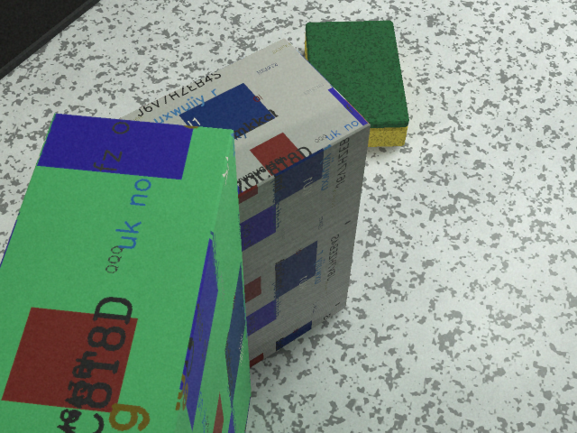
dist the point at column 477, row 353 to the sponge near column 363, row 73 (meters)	0.200
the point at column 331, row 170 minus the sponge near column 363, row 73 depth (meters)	-0.197
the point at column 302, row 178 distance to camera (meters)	0.355
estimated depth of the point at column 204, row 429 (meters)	0.279
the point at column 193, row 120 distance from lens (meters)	0.357
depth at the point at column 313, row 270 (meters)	0.427
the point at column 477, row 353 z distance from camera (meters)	0.475
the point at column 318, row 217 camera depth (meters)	0.390
